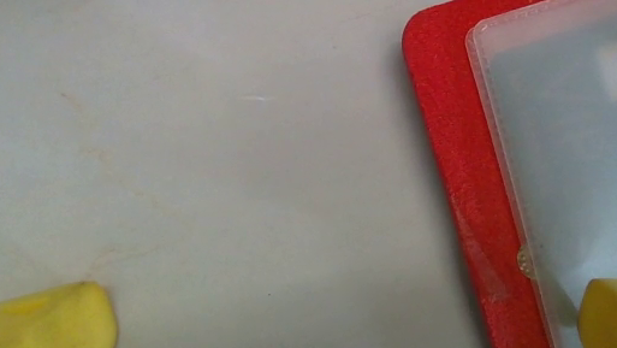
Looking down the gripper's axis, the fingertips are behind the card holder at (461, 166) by 0.6 inches.
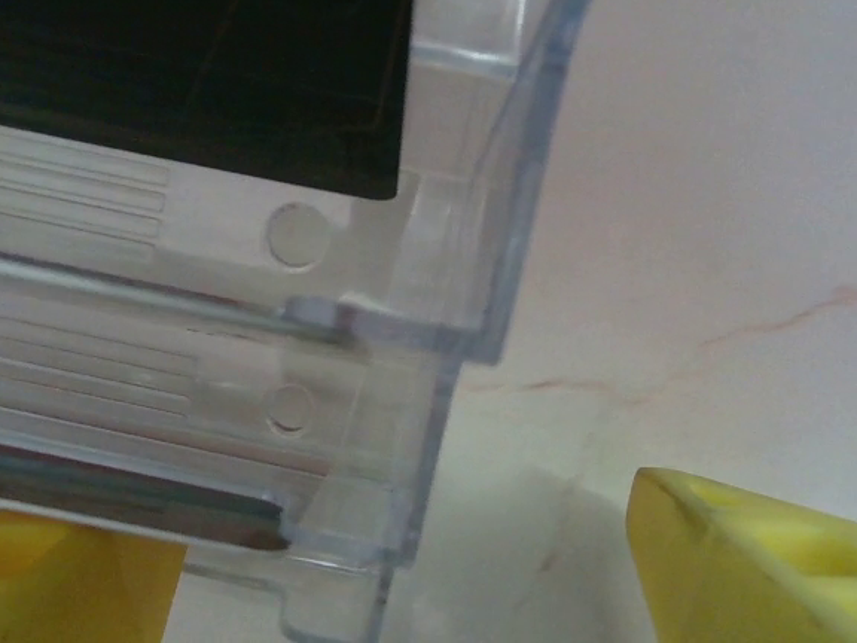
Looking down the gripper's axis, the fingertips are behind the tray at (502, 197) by 1.4 inches.
